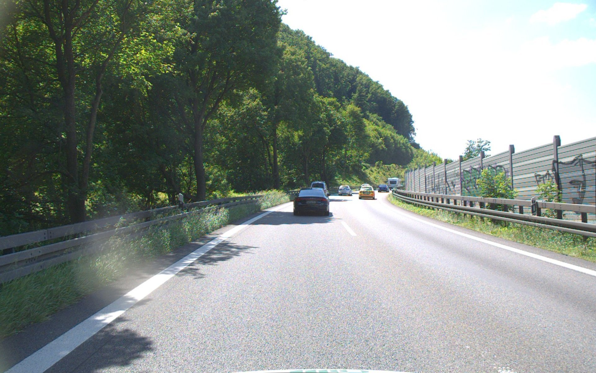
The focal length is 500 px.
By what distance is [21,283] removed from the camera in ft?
19.1

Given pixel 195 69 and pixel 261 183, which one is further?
pixel 261 183

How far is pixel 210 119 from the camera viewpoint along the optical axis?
110 feet

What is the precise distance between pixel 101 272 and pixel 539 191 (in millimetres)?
13501

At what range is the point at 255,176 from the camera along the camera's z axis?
53850 millimetres

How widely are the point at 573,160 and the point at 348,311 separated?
13.7 m

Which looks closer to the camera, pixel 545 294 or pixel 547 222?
pixel 545 294

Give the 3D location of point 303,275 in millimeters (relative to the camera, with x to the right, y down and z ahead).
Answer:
(4, 1509, 8621)

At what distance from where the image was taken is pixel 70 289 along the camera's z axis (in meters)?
6.34

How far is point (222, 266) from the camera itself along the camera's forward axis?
9.55m

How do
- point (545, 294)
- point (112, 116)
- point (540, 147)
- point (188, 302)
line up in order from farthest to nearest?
point (112, 116), point (540, 147), point (545, 294), point (188, 302)

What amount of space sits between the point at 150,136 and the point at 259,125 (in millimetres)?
24287

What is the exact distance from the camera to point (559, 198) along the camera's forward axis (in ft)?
57.9

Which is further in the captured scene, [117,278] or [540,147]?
[540,147]

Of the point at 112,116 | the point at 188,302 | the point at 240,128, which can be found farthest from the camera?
the point at 240,128

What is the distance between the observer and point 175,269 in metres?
9.13

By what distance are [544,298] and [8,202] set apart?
1669 cm

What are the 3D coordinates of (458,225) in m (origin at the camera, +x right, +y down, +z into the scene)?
(6.61, 1.69, 21.24)

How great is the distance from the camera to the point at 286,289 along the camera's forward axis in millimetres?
7336

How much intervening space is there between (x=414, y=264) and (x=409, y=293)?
2995 mm

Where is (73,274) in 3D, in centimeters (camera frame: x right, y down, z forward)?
(-283, 107, 618)

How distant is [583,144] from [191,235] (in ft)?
40.9

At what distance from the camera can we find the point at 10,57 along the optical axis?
16857 millimetres
